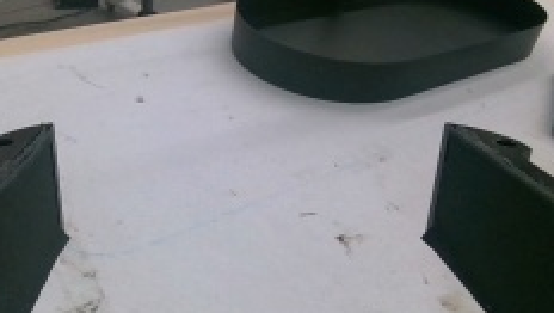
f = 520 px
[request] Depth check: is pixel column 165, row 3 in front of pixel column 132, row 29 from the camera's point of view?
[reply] no
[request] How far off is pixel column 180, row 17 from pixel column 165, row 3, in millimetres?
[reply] 1821 mm
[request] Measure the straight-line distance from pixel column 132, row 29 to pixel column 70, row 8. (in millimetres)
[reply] 1837 mm
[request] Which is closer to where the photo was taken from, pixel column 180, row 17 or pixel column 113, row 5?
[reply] pixel column 180, row 17
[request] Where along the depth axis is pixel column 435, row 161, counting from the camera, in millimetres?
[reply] 315 mm
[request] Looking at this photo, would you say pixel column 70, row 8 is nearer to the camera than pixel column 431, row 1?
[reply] no
